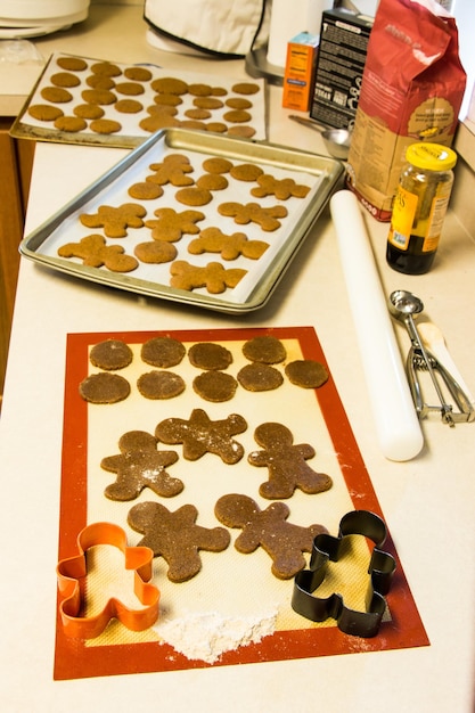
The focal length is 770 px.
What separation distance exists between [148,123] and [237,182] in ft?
0.89

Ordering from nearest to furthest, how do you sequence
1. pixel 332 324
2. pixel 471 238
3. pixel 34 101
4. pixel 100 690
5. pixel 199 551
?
pixel 100 690, pixel 199 551, pixel 332 324, pixel 471 238, pixel 34 101

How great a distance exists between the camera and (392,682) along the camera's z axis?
60 centimetres

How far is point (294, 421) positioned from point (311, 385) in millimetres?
63

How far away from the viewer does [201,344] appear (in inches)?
36.3

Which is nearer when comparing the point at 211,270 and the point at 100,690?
the point at 100,690

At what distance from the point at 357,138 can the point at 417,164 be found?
269mm

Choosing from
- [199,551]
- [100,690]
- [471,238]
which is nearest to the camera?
[100,690]

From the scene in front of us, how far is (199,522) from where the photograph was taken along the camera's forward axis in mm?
714

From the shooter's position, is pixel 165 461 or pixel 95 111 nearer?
pixel 165 461

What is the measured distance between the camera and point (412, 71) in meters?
1.03

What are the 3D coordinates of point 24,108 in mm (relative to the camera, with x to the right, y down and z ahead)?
(-387, -450, 1392)

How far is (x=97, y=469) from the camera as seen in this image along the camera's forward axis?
2.47ft

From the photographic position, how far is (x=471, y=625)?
64 cm

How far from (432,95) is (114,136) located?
59 centimetres

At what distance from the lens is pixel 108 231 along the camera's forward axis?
3.54 ft

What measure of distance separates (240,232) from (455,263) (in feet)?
1.03

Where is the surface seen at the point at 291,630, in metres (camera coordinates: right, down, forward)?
(0.04, 0.22, 0.63)

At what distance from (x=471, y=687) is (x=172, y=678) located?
23 cm

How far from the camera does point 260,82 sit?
1609 mm

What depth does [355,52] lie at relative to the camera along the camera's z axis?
129cm

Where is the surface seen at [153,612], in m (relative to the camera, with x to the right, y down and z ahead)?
(-0.07, 0.21, 0.62)
